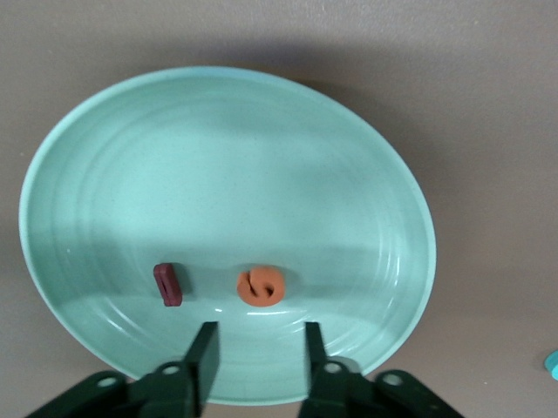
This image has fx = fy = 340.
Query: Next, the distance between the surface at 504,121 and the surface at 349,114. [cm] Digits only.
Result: 7.7
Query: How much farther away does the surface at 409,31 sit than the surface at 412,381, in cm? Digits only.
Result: 2.8
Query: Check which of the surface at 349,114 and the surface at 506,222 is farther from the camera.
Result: surface at 506,222
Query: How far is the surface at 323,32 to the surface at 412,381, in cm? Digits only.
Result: 13.3
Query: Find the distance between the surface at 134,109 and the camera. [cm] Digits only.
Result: 14.1
